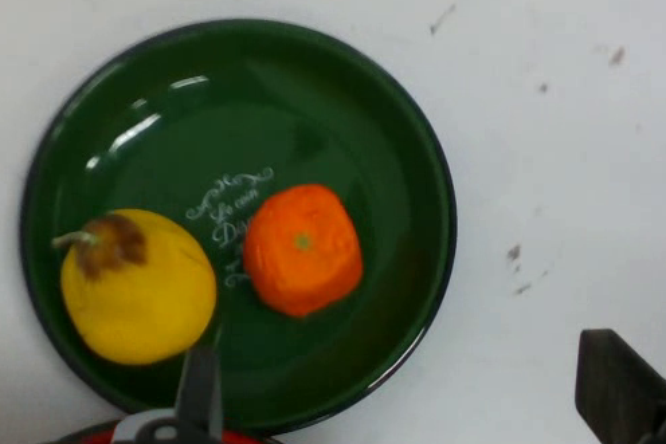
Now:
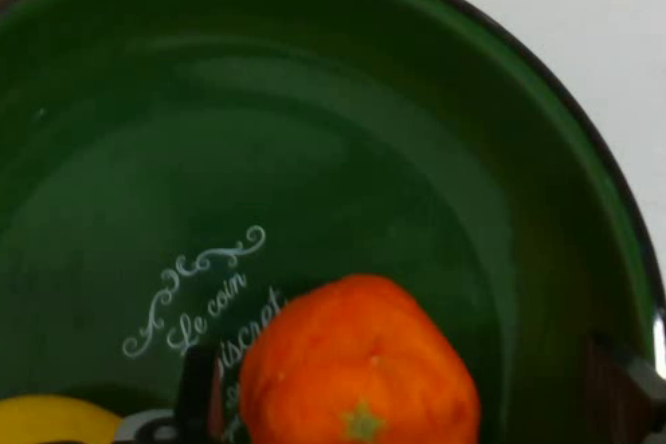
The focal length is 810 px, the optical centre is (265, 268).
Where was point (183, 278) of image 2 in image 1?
[226, 185]
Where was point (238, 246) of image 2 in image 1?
[257, 175]
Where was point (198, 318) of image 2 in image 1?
[228, 206]
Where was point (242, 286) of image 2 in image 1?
[255, 195]
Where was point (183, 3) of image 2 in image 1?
[256, 49]
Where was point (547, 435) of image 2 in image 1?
[392, 291]
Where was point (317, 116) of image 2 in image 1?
[311, 118]
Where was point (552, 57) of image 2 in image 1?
[434, 116]
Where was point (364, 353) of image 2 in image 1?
[310, 211]
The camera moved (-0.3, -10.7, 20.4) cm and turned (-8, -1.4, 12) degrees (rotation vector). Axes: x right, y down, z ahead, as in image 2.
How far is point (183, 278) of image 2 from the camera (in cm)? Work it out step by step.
Match in image 1: (226, 185)
Lens distortion: small
With the camera's turn undone = (226, 185) rotated by (8, 1.4, -12) degrees = (216, 77)
Disparity in y = 77 − 278 = -201 px
Pixels from centre = 77 − 268 = -191 px
Depth = (focal length × move down − pixels from centre × move ahead) / disparity = (810 × (-10.7) − (-191) × 20.4) / (-201) = (-8667 − (-3896.4)) / (-201) = -4770.6 / (-201) = 23.7 cm
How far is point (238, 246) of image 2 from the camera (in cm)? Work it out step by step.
Match in image 1: (257, 175)
Lens distortion: small
With the camera's turn undone = (257, 175) rotated by (8, 1.4, -12) degrees = (245, 60)
Disparity in y = 60 − 246 = -186 px
Pixels from centre = 60 − 268 = -208 px
Depth = (focal length × move down − pixels from centre × move ahead) / disparity = (810 × (-10.7) − (-208) × 20.4) / (-186) = (-8667 − (-4243.2)) / (-186) = -4423.8 / (-186) = 23.8 cm
